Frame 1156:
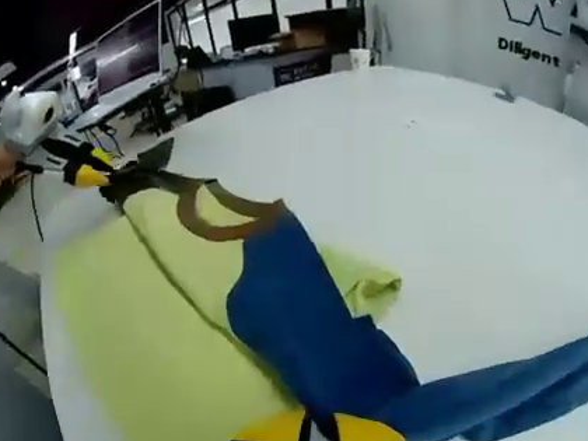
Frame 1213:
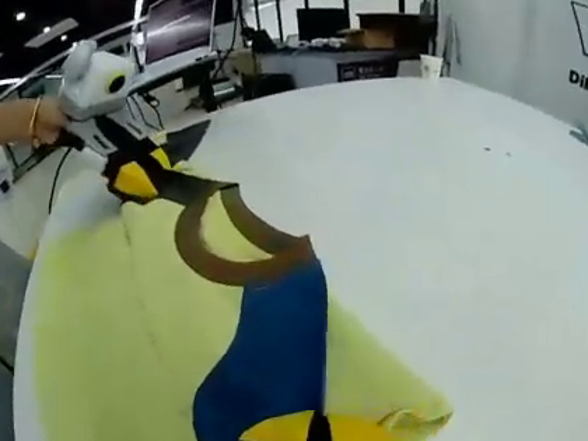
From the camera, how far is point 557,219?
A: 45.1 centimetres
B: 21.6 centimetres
B
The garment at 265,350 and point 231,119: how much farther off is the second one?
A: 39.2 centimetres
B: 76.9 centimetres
A
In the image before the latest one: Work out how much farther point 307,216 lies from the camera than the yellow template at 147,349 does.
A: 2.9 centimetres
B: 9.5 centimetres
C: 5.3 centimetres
B
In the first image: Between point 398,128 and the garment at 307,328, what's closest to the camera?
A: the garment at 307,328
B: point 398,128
A
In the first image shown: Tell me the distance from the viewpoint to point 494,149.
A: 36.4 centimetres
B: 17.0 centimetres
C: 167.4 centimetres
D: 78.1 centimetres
A
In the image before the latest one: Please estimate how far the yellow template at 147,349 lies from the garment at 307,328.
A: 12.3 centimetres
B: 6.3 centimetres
A
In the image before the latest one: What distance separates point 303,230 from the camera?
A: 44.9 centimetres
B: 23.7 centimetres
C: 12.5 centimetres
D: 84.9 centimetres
B
